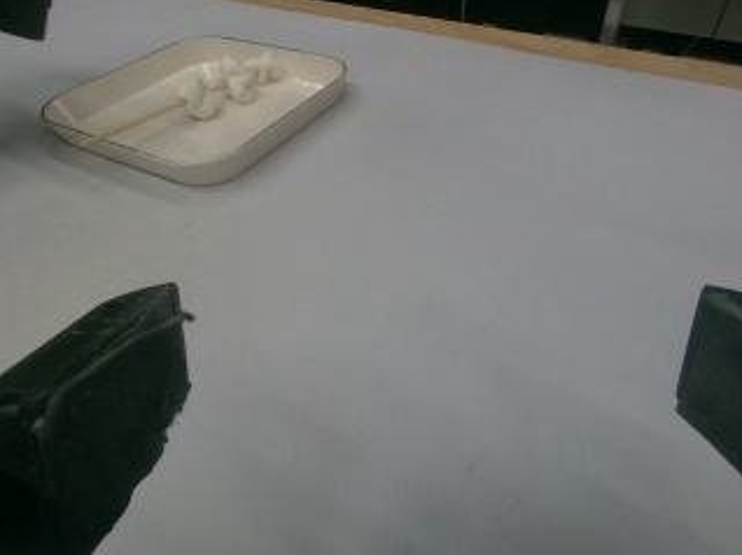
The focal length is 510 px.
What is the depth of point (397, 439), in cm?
16.3
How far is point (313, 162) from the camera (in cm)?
28.5
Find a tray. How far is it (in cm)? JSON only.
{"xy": [236, 159], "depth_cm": 26.5}
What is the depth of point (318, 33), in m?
0.437
